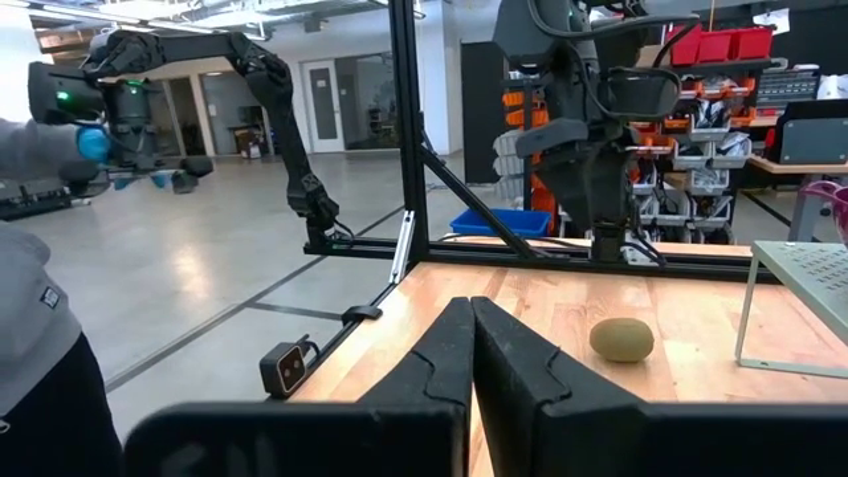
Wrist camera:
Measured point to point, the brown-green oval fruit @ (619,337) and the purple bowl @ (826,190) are 24.1 centimetres apart.
